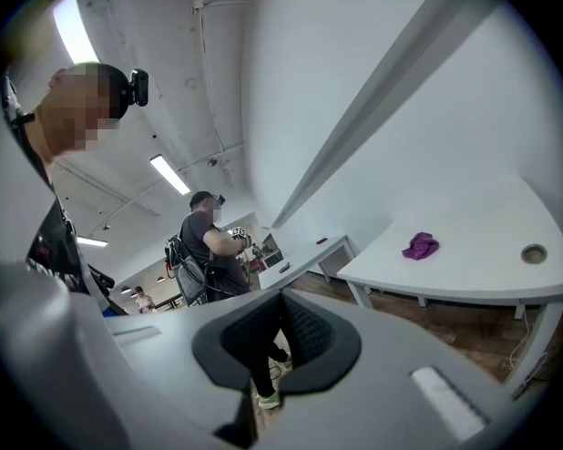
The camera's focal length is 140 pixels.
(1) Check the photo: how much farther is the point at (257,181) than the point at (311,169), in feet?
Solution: 5.2
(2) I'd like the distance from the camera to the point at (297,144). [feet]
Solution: 3.6
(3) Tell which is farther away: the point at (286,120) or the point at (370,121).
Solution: point at (286,120)
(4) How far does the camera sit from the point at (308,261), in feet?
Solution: 4.0
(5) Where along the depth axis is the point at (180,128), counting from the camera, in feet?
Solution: 5.2
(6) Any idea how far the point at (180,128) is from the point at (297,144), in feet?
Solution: 6.4
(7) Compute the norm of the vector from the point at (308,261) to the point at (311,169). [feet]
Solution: 2.8
